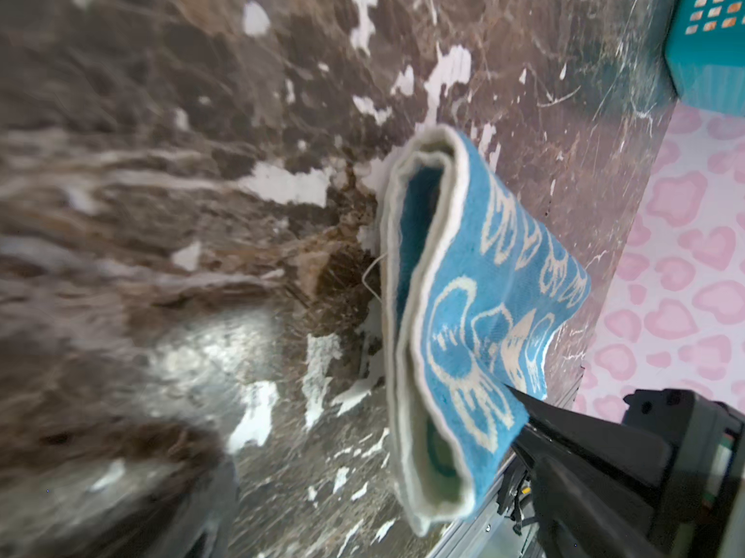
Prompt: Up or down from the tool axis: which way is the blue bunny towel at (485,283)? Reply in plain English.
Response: To aim directly at the blue bunny towel at (485,283), the end effector must shift, in its own frame, up.

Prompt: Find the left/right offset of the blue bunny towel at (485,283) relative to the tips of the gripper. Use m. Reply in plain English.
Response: Taken left-right from the claw, the blue bunny towel at (485,283) is located 0.048 meters to the right.

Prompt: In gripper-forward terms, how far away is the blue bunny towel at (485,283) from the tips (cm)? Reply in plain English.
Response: The axial distance from the jaws to the blue bunny towel at (485,283) is 6.9 centimeters.

